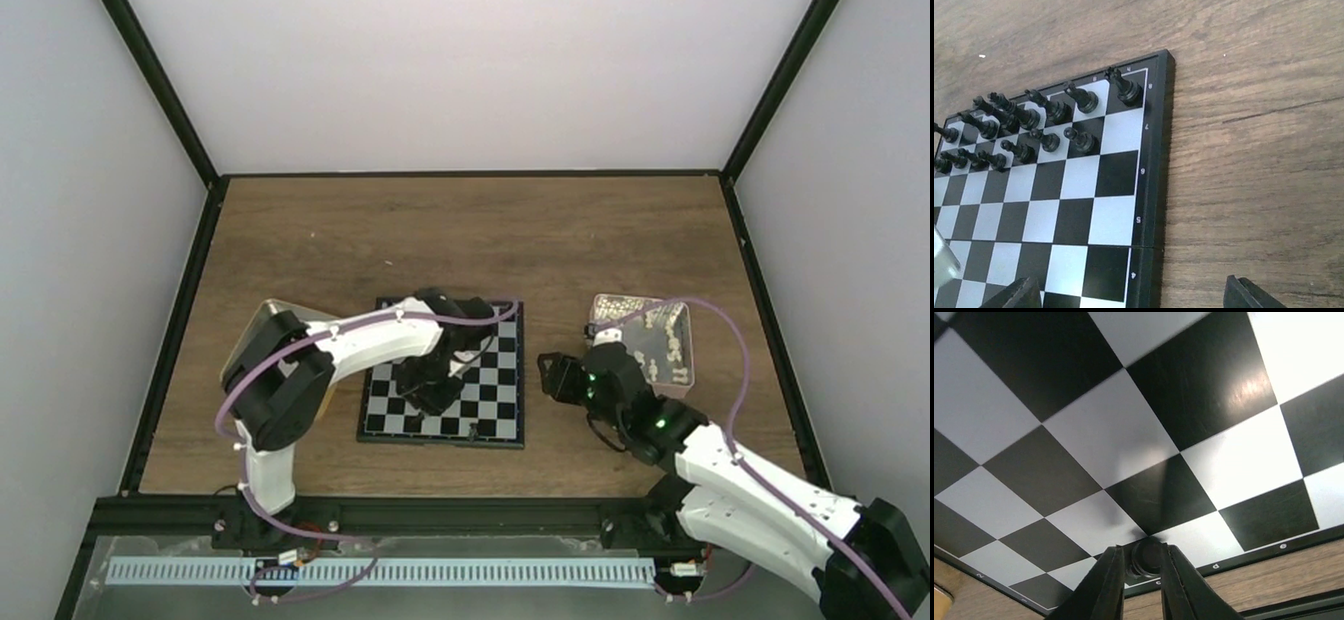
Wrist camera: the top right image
Query: How far in front of the tool tip does the board located at (1069, 221) sit along the gripper's pointing direction, ignoring sideways offset?
Result: 126 millimeters
Query: Hey, is the hand aimed at the board located at (1069, 221) to within about 30 millimeters? True or false?
Result: False
